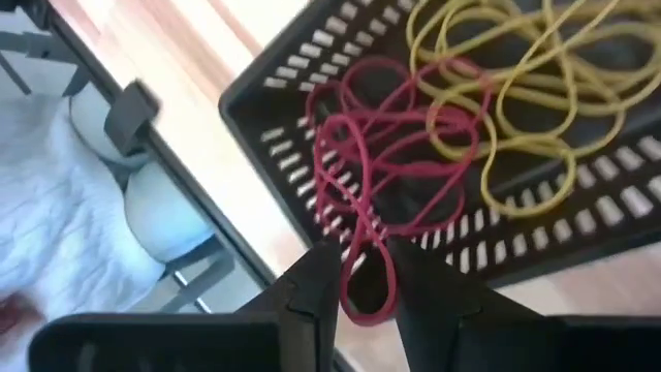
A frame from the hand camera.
[INFO] left/right shift for the bin at (609, 221): Right by 0.073 m.
[INFO] Camera frame vertical offset sign from the gripper axis for the bin at (609, 221): Up.
